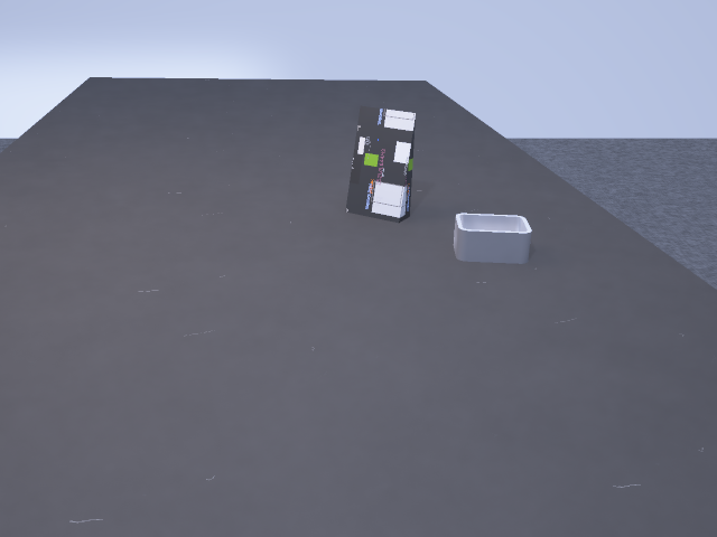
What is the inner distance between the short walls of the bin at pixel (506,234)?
about 6.3 cm
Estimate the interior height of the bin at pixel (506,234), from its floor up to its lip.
about 2.8 cm
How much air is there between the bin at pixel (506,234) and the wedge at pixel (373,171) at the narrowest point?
about 8.2 cm
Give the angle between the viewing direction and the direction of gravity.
about 68°
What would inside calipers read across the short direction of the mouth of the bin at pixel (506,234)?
about 4.7 cm
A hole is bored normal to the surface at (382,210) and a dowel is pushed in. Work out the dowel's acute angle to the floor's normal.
about 77°
